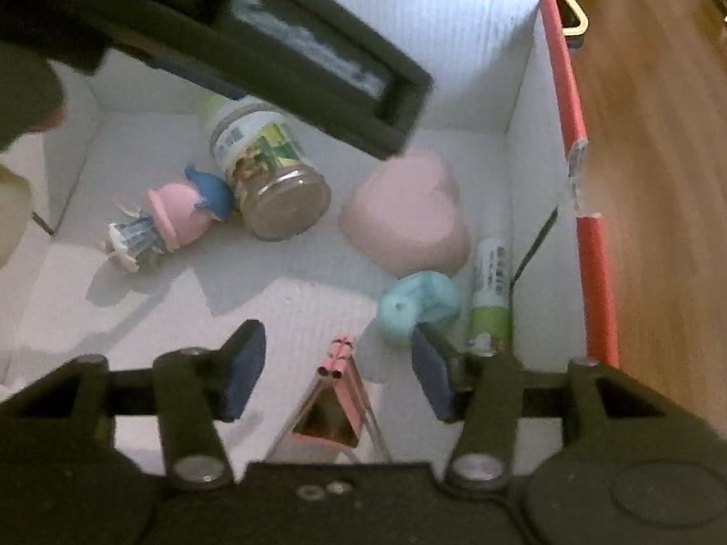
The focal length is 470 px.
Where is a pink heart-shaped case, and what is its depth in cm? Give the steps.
Position in the image: (406, 213)
Edge pixels: (344, 236), (458, 204)
Span in the image = √((458 − 344)² + (236 − 204)²) = 118 px
Actual span ≈ 6.0 cm
Distance from the camera = focal length × actual span / span in the image = 470 × 6.0 / 118 = 23.9 cm
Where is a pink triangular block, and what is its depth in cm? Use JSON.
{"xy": [329, 414], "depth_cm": 15.6}
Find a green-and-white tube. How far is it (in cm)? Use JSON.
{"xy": [491, 290], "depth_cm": 20.9}
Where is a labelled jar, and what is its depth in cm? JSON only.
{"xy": [266, 168], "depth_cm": 21.9}
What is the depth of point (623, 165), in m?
1.16
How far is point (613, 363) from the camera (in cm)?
10.6
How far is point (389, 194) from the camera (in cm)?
23.2
